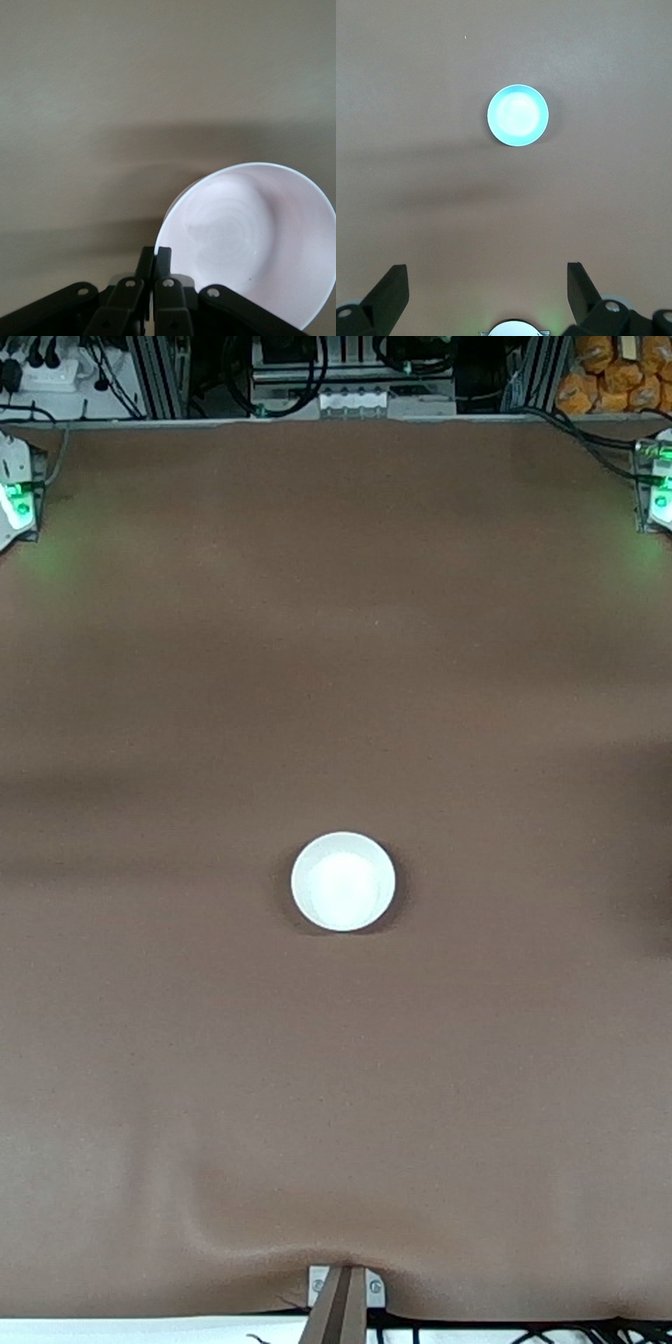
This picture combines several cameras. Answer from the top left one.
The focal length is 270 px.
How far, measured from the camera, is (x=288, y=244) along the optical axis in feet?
0.616

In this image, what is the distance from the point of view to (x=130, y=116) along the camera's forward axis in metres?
0.209

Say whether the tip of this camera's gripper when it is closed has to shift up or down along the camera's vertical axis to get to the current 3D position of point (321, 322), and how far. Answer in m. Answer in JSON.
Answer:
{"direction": "down", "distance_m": 0.082}

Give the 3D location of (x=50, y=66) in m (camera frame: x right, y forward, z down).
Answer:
(-0.085, 0.199, -0.074)

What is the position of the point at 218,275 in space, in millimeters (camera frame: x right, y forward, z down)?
(39, 204, 82)

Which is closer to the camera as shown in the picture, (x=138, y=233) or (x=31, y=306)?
(x=31, y=306)

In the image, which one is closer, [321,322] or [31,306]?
[31,306]

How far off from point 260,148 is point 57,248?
0.183 meters

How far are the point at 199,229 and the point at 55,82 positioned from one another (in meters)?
0.152

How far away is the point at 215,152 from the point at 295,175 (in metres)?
0.075

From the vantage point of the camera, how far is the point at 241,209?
0.652ft

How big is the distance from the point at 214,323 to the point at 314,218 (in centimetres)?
10.4

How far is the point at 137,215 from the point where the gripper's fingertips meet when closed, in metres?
0.064

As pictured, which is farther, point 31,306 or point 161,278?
point 161,278

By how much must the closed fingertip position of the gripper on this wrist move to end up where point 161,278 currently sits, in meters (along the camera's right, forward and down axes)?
(0.004, -0.039, -0.013)

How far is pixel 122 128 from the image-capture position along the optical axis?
0.210 meters

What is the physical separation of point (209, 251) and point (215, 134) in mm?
91

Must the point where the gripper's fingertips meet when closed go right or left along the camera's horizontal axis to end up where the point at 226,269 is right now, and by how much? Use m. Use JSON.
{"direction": "right", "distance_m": 0.052}

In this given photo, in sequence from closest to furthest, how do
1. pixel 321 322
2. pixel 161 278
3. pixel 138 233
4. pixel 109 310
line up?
1. pixel 109 310
2. pixel 161 278
3. pixel 138 233
4. pixel 321 322

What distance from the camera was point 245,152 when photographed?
8.72 inches

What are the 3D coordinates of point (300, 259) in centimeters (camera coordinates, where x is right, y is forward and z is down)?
(8.9, 17.9, 6.2)

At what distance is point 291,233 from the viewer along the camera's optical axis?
0.186 m

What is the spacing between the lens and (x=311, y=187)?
0.514ft

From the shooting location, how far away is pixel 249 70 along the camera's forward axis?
212mm

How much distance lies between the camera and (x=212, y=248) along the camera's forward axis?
20.4cm

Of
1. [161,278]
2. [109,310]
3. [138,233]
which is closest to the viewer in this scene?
[109,310]

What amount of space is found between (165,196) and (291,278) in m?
0.108
